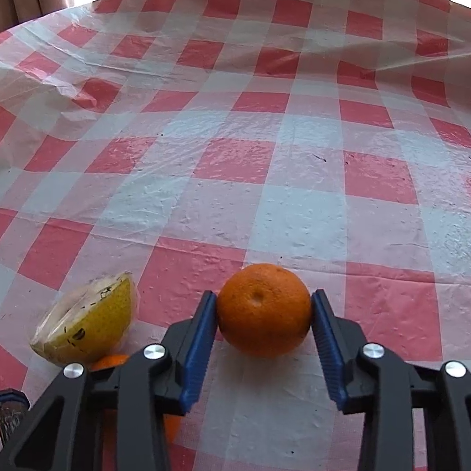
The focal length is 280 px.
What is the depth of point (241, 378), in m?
0.116
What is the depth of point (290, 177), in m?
0.201
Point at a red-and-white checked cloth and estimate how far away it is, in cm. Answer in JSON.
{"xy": [361, 134], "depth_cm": 24.1}
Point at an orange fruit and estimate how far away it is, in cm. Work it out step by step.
Pixel: (262, 305)
Edges: (217, 310), (311, 310)
Apparent size = 311 - 217 = 94 px
True size ≈ 3.7 cm
Distance = focal length · true size / apparent size = 280 · 3.7 / 94 = 11.0 cm
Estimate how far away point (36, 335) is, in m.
0.086
